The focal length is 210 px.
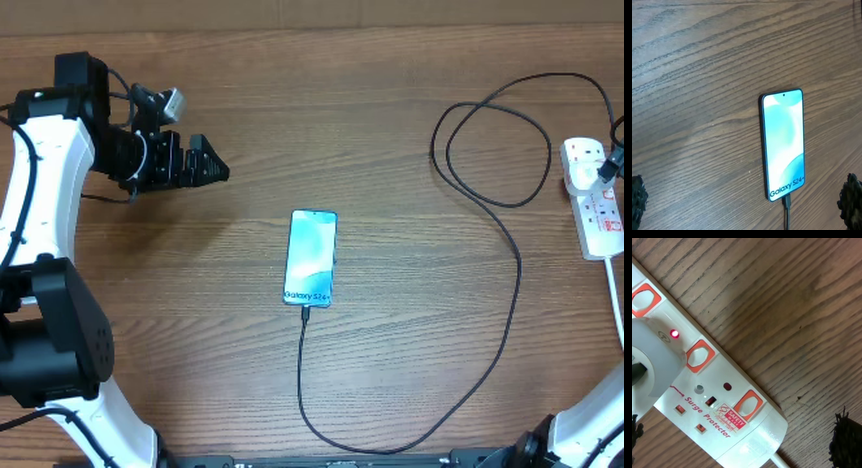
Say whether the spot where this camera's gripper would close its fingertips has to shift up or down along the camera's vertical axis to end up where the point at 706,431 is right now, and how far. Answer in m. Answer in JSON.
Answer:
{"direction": "down", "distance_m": 0.028}

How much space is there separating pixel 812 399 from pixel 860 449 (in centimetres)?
11.3

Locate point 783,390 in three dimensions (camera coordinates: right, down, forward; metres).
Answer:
(0.032, 0.033, 0.186)

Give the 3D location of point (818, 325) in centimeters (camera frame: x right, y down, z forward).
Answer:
(6.0, -2.3, 17.5)

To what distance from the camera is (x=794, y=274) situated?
16.4 cm

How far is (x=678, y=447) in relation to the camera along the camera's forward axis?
193 millimetres

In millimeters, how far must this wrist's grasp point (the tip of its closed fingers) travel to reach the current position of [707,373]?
65

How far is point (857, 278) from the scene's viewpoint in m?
0.169

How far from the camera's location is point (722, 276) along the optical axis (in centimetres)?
16.1

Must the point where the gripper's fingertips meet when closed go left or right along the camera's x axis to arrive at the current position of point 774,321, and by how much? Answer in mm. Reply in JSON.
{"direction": "right", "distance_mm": 27}

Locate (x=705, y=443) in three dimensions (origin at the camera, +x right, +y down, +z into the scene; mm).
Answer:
(-33, 73, 165)

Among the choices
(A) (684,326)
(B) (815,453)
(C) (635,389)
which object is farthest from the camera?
(B) (815,453)

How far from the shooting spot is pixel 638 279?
0.137 meters

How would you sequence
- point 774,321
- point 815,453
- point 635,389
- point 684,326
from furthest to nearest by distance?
point 815,453 → point 774,321 → point 684,326 → point 635,389

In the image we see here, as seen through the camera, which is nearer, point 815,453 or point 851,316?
point 851,316

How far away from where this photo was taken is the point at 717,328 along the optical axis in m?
0.170

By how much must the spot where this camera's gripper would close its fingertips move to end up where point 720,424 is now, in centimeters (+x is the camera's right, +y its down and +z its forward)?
(-1.6, 2.1, 6.6)

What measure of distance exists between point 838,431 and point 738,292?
4.68 inches

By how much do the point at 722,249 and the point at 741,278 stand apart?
2.6 cm

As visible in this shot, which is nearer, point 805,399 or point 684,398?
point 684,398

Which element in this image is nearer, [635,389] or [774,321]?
[635,389]

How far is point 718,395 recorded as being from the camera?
0.156 m

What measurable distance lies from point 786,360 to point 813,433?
7.8 cm

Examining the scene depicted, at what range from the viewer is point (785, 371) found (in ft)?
0.599

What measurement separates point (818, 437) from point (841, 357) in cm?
8.0

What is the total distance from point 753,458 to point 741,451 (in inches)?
0.48

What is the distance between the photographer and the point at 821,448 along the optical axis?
0.669 ft
